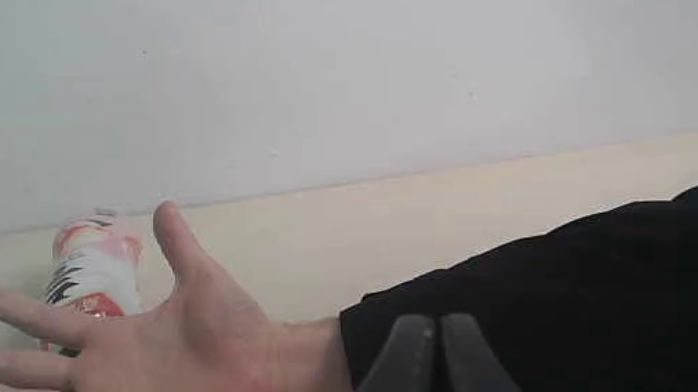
The horizontal offset in the image from the tool tip to the sleeve at (x=655, y=301) is 10.7 centimetres to the right.
